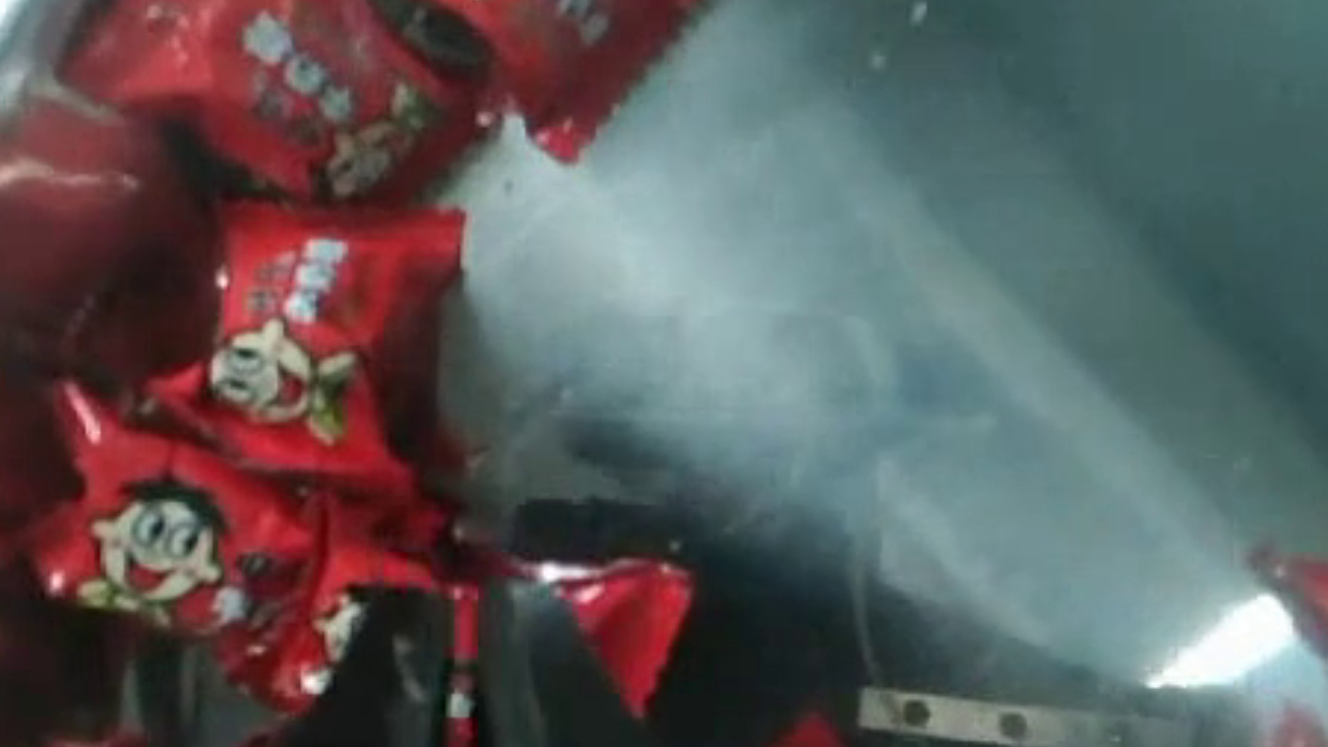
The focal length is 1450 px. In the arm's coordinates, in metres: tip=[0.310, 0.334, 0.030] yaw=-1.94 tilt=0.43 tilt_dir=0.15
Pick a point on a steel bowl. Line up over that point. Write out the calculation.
Steel bowl: at (981, 267)
Spot straight below the gripper: (537, 602)
Gap right in the image ≈ 0.045 m
Gap up in the image ≈ 0.037 m
Image right, in the arm's axes = (cos(yaw), sin(yaw)) = (cos(-1.94), sin(-1.94)) = (-0.361, -0.933)
Image up, in the arm's axes = (-sin(yaw), cos(yaw)) = (0.933, -0.361)
Move = gap right · image right + gap up · image up = 0.045 · (-0.361, -0.933) + 0.037 · (0.933, -0.361) = (0.018, -0.055) m
Target = tip + move = (0.310, 0.334) + (0.018, -0.055) = (0.328, 0.279) m
Length of the move = √(0.018² + (-0.055)²) = 0.058 m
Already lined up (within 0.02 m)? 0.058 ≥ 0.02, so no
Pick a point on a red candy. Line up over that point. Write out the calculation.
Red candy: at (246, 31)
Spot straight below the gripper: (537, 602)
Gap right in the image ≈ -0.025 m
Gap up in the image ≈ 0.057 m
Image right, in the arm's axes = (cos(yaw), sin(yaw)) = (cos(-1.94), sin(-1.94)) = (-0.361, -0.933)
Image up, in the arm's axes = (-sin(yaw), cos(yaw)) = (0.933, -0.361)
Move = gap right · image right + gap up · image up = -0.025 · (-0.361, -0.933) + 0.057 · (0.933, -0.361) = (0.062, 0.003) m
Target = tip + move = (0.310, 0.334) + (0.062, 0.003) = (0.372, 0.337) m
Length of the move = √(0.062² + 0.003²) = 0.062 m
Already lined up (within 0.02 m)? 0.062 ≥ 0.02, so no
